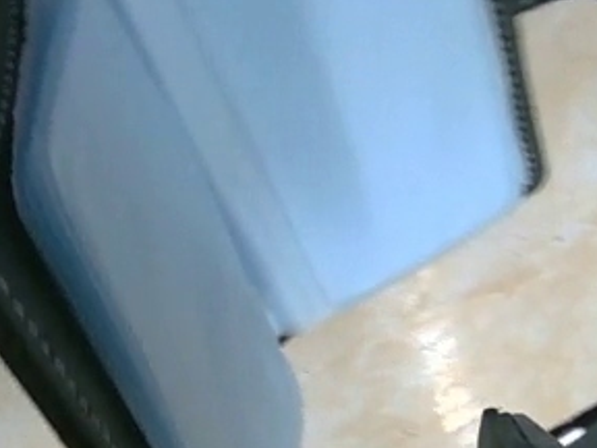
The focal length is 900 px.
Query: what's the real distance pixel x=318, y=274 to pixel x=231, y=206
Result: ~2.9 cm
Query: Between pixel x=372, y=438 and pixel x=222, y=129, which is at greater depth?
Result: pixel x=372, y=438
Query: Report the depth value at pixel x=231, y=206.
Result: ~16.8 cm
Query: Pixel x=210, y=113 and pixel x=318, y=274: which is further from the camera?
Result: pixel x=318, y=274
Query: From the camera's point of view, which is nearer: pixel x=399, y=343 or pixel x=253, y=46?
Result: pixel x=253, y=46
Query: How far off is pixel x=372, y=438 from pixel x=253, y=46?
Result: ~12.1 cm
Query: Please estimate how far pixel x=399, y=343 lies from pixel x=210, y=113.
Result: ~9.1 cm
